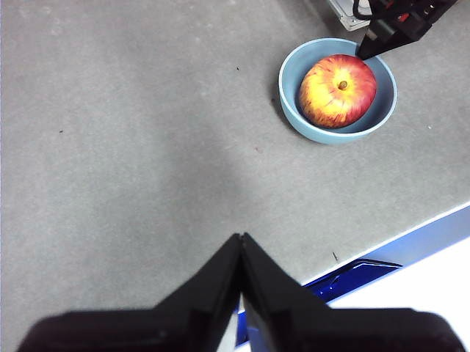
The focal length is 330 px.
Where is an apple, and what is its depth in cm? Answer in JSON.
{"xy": [338, 87], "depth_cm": 33.0}
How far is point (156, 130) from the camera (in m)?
0.380
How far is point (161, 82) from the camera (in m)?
0.401
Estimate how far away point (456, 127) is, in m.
0.386
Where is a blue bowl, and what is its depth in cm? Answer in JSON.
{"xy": [305, 55], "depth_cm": 35.9}
